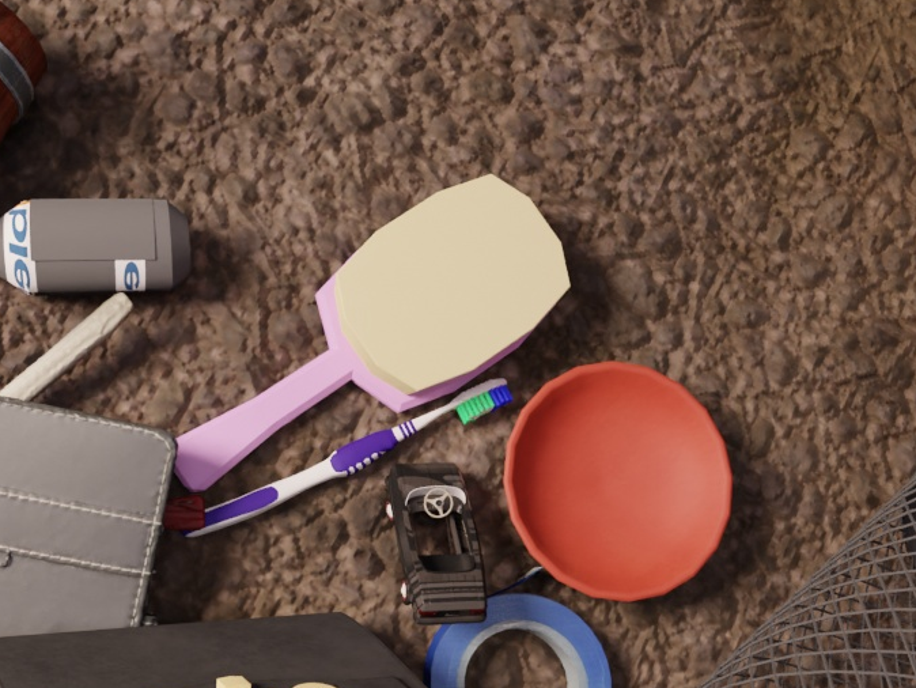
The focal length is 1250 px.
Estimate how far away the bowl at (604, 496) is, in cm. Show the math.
Edges: (619, 361), (619, 602)
Physical size parallel to the image plane: about 12.5 cm
Size in pixels = 602 - 361 = 241 px
Depth = focal length * physical size / size in pixels = 1250 * 12.5 / 241 = 64.8 cm
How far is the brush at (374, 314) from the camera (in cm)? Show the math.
Edges: (176, 475), (546, 222)
Physical size parallel to the image plane: about 22.7 cm
Size in pixels = sqrt((546 - 176)^2 + (475 - 222)^2) = 448 px
Depth = focal length * physical size / size in pixels = 1250 * 22.7 / 448 = 63.3 cm
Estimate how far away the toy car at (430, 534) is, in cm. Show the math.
Edges: (421, 464), (452, 623)
Physical size parallel to the image plane: about 8.0 cm
Size in pixels = sqrt((452 - 421)^2 + (623 - 464)^2) = 162 px
Depth = focal length * physical size / size in pixels = 1250 * 8.0 / 162 = 61.7 cm
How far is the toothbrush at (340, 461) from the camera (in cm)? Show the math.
Edges: (166, 526), (511, 394)
Physical size parallel to the image plane: about 18.8 cm
Size in pixels = sqrt((511 - 166)^2 + (526 - 394)^2) = 369 px
Depth = focal length * physical size / size in pixels = 1250 * 18.8 / 369 = 63.7 cm
